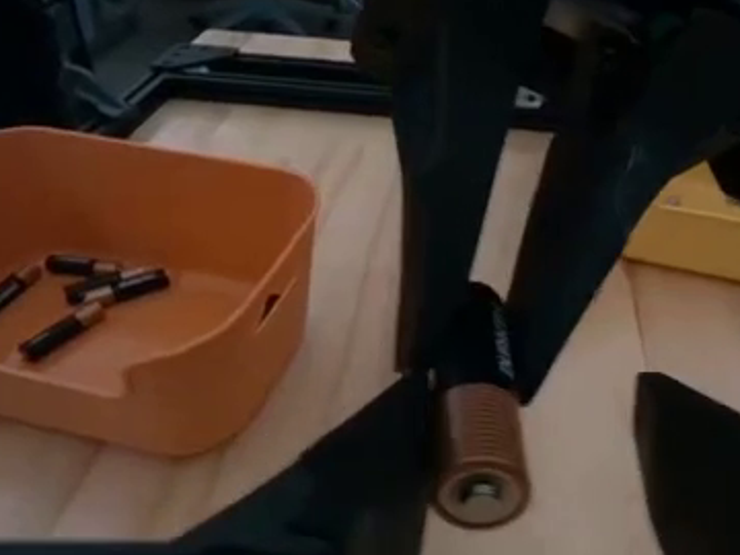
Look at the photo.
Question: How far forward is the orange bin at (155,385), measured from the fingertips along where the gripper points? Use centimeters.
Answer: around 12.5 cm

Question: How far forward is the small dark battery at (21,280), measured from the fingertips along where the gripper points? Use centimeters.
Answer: around 25.2 cm

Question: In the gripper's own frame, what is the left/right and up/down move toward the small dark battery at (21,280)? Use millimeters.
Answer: left by 261 mm and down by 67 mm

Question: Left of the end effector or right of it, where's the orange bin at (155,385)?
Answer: left

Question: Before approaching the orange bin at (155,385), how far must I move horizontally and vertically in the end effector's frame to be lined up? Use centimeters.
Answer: left by 12.8 cm and down by 6.4 cm

